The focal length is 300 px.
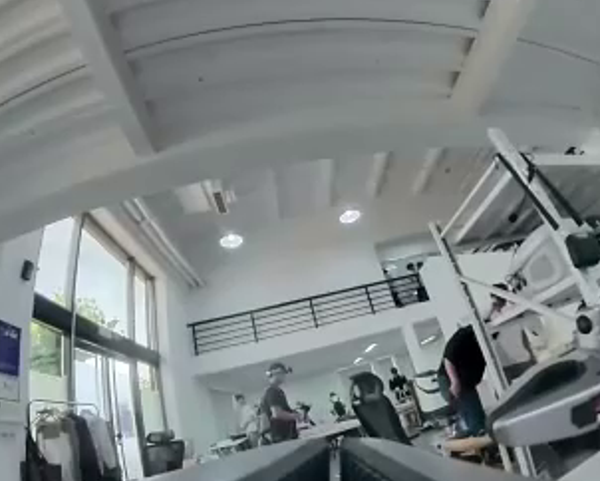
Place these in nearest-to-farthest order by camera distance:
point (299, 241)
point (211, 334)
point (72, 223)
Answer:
point (72, 223) → point (211, 334) → point (299, 241)

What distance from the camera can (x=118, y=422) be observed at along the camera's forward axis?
142.99 inches

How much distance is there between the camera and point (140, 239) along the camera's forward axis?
5.58m

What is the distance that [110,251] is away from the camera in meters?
5.10

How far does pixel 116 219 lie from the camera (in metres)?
4.83

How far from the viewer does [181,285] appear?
7161mm

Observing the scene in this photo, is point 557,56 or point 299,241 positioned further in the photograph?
point 299,241

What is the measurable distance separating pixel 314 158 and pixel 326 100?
1.181 feet

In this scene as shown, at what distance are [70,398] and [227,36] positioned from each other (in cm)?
412.1

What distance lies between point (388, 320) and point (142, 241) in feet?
18.28

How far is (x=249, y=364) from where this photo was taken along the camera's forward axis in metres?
6.21

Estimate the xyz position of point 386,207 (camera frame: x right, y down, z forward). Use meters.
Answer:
(2.340, -0.930, 7.945)

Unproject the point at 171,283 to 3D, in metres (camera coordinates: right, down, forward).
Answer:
(-3.023, 0.948, 6.725)

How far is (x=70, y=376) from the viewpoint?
3.04 meters

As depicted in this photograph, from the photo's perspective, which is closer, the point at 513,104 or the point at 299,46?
the point at 299,46

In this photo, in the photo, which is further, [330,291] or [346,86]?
[330,291]

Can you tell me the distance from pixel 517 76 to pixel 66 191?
9.866ft

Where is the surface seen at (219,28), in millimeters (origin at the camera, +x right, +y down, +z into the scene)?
(-394, -1021, 1298)

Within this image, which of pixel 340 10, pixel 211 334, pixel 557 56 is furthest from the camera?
pixel 211 334

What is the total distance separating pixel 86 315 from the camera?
3.88m

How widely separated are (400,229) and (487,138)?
585.2 centimetres

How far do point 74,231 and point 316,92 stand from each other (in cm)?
427.2

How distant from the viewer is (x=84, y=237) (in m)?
4.36
